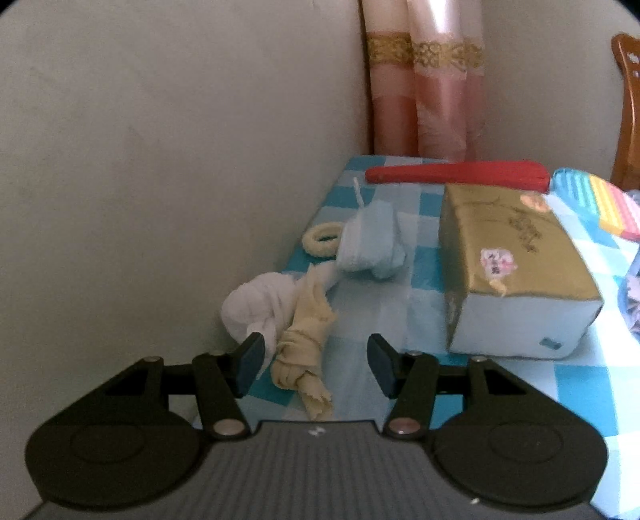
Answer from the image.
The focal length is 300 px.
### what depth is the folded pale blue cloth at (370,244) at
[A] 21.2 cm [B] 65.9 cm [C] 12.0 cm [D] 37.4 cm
[A] 21.2 cm

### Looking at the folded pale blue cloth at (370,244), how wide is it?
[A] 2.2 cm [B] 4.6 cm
[B] 4.6 cm

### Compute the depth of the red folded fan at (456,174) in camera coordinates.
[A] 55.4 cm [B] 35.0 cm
[B] 35.0 cm

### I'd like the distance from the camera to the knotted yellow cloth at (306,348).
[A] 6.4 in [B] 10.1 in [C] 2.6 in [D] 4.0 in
[A] 6.4 in

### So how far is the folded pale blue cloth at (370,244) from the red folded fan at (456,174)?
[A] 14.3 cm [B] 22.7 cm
[B] 22.7 cm

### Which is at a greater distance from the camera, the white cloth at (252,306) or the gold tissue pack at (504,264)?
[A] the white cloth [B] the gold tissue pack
[A] the white cloth

